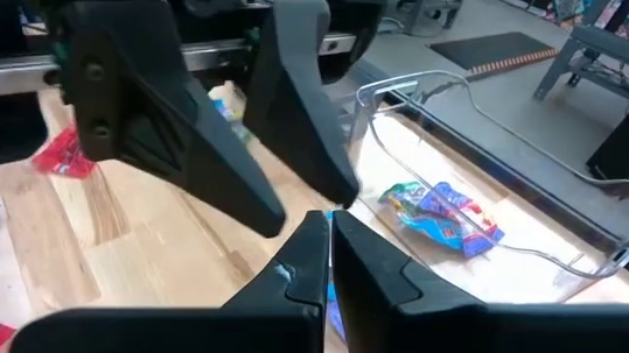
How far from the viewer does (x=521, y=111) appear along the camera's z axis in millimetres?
2571

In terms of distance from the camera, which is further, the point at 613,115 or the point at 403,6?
the point at 403,6

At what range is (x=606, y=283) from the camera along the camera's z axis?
0.400 m

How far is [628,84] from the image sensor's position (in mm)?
2654

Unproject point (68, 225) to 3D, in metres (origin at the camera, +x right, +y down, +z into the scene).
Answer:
(-0.216, 0.043, 0.324)

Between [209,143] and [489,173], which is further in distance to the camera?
[489,173]

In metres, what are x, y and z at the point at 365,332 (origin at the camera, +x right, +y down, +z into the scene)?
(0.010, 0.030, 0.074)

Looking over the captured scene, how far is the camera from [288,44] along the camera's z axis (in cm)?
13.8

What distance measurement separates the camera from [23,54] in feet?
0.366

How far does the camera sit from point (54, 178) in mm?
359

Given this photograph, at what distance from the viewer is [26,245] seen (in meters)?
0.303

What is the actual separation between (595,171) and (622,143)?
20.7 cm

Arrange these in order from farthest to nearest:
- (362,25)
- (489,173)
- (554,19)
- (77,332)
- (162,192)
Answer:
(554,19)
(489,173)
(162,192)
(362,25)
(77,332)

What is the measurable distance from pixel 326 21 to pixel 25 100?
0.114 m

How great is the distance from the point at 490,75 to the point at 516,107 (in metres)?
0.469

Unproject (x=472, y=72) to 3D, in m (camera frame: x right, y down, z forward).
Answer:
(1.170, -0.775, 2.839)

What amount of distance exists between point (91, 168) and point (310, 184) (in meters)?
0.329

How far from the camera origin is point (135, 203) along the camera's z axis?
1.171 ft

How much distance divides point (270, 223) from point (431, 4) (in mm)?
3697

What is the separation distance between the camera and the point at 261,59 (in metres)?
0.147

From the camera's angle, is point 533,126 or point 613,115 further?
point 613,115

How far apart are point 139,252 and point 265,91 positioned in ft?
0.772

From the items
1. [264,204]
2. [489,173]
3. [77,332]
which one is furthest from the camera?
[489,173]
